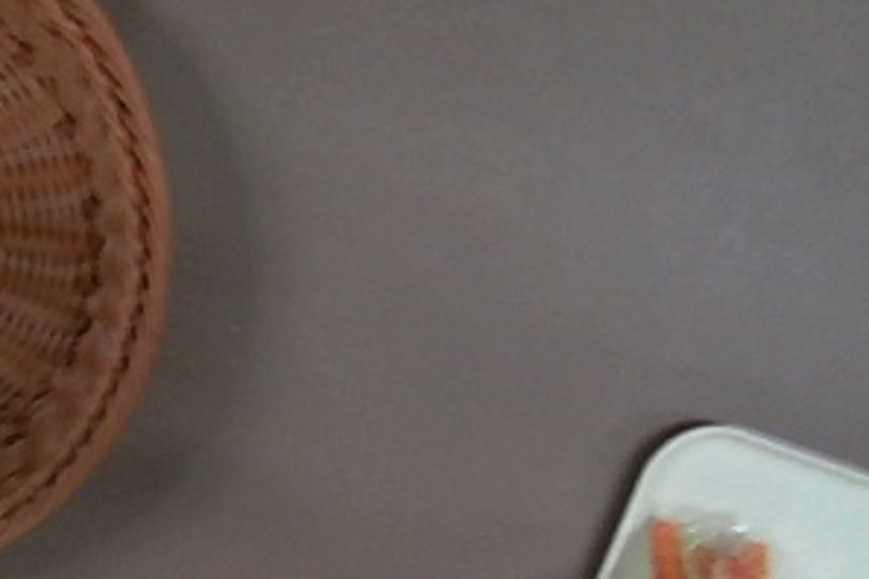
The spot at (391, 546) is 0 millimetres above the table.
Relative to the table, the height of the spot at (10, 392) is 18 millimetres.
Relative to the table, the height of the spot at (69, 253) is 18 millimetres.
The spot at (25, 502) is 54 millimetres above the table.
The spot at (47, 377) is 19 millimetres above the table.
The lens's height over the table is 497 millimetres.
